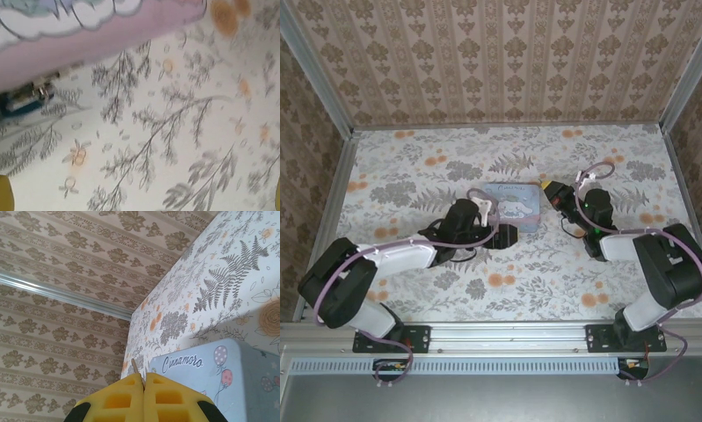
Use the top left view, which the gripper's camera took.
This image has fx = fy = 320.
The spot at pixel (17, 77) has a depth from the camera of 94 mm.
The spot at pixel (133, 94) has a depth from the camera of 213 mm.
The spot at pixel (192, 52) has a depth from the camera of 258 mm.
